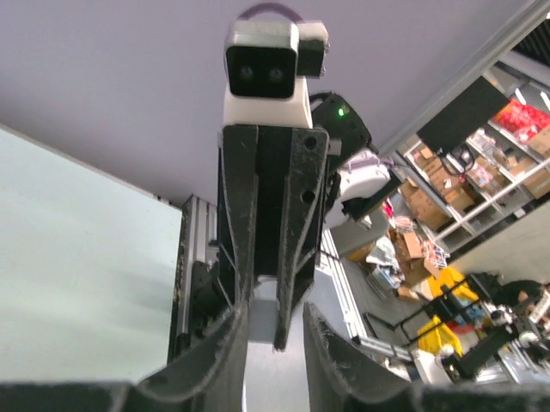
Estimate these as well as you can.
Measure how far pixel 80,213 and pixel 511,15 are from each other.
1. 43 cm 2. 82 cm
2. 82 cm

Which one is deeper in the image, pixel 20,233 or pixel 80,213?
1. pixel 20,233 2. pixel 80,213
2. pixel 80,213

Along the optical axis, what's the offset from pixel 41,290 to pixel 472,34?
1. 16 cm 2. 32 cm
1. 16 cm

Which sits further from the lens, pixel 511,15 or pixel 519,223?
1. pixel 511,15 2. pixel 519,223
2. pixel 519,223

